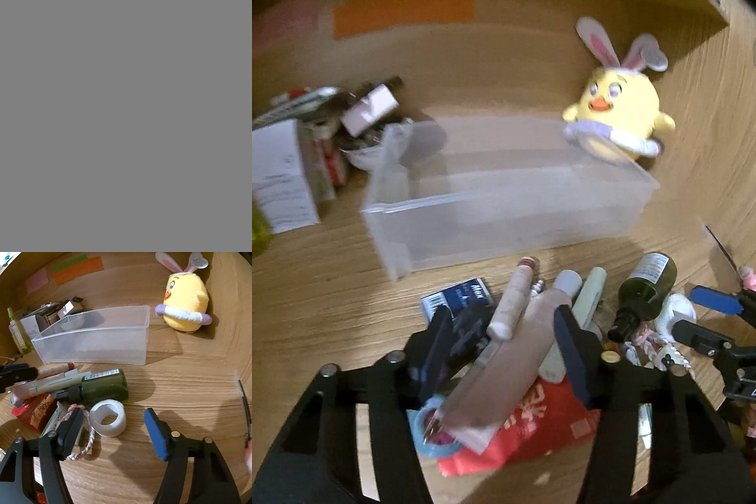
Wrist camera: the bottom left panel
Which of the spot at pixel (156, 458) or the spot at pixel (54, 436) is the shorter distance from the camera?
the spot at pixel (54, 436)

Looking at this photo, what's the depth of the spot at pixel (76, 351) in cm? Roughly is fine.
Approximately 22cm.

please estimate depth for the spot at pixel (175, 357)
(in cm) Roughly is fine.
Its depth is about 21cm.

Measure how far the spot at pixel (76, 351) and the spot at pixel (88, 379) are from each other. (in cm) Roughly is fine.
Straight line: 11cm.

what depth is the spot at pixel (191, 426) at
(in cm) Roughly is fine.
It's about 12cm away.

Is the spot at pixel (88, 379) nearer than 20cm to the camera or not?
yes

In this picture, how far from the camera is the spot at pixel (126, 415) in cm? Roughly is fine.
It's about 14cm away.

